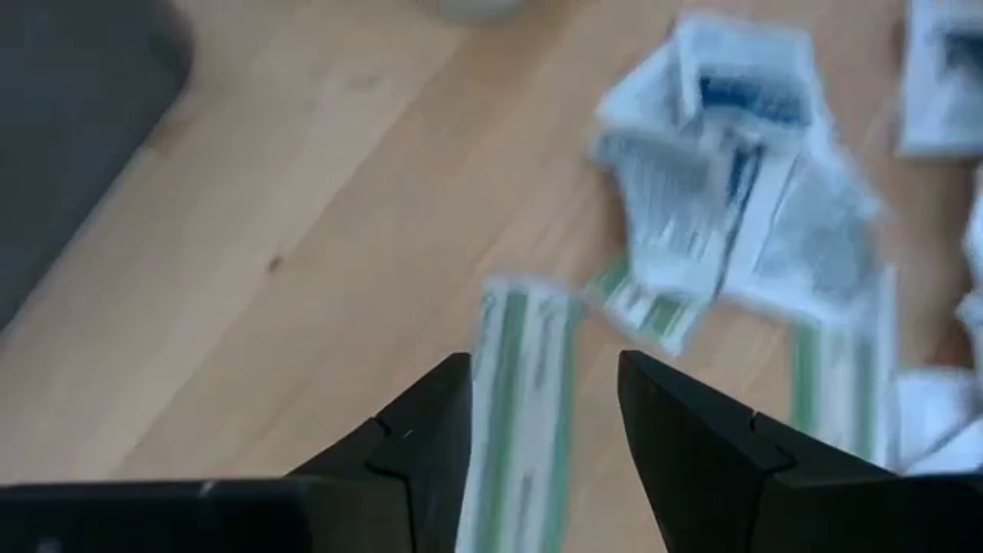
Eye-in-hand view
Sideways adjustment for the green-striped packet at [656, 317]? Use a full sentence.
The left-right offset of the green-striped packet at [656, 317] with respect to the end effector is 3.8 cm right.

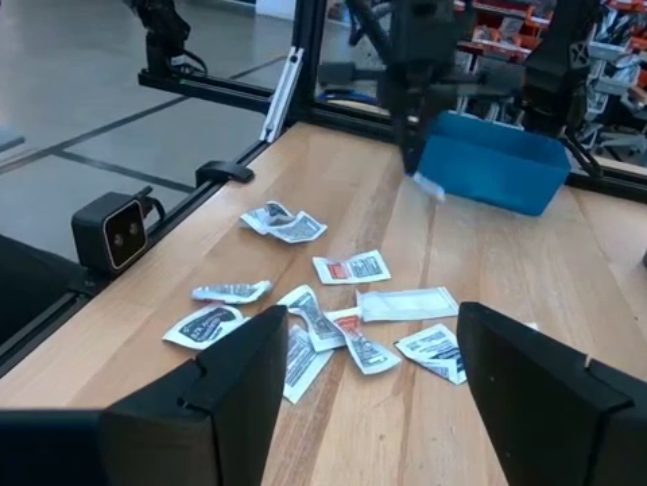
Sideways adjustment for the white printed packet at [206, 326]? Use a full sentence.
The left-right offset of the white printed packet at [206, 326] with respect to the end effector is 9.5 cm left.

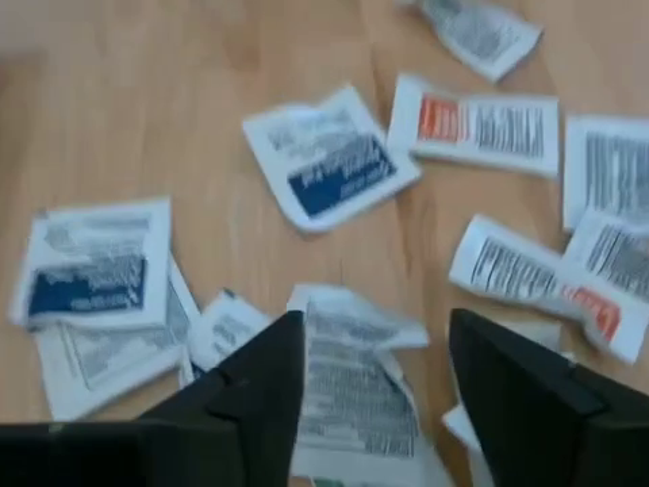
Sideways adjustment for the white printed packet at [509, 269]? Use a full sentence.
The left-right offset of the white printed packet at [509, 269] with respect to the end effector is 4.7 cm right.

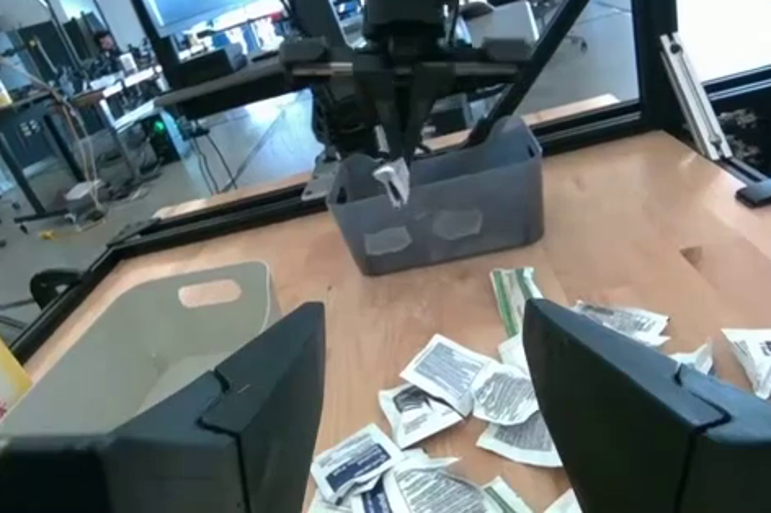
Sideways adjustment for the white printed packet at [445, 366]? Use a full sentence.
The left-right offset of the white printed packet at [445, 366] with respect to the end effector is 3.8 cm right.

